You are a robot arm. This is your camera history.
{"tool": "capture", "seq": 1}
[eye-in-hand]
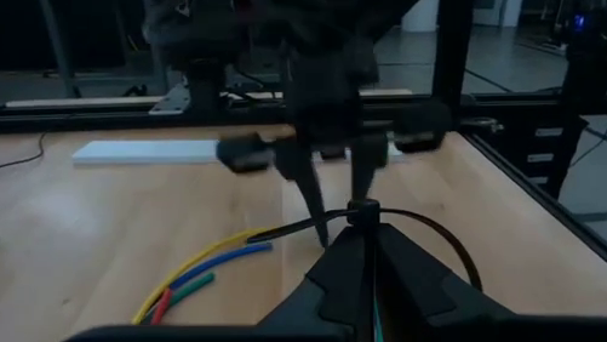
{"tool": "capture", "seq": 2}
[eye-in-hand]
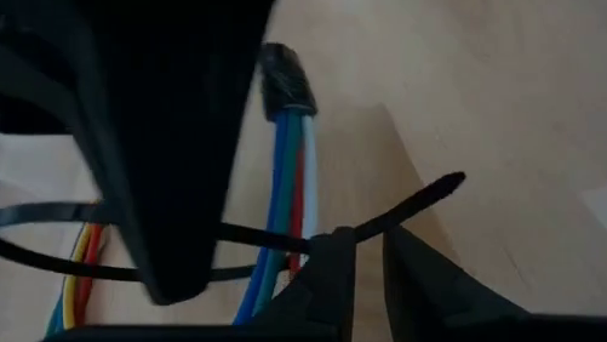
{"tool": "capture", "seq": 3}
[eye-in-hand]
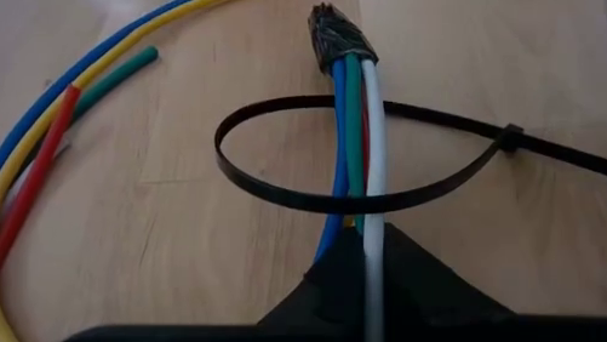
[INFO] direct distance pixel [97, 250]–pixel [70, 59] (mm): 109
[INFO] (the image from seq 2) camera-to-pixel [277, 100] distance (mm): 131
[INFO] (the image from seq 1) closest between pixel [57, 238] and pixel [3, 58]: pixel [57, 238]
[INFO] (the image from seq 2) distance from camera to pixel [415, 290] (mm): 73
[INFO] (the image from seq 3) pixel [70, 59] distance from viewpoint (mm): 194
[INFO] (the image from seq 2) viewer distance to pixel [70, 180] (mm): 292
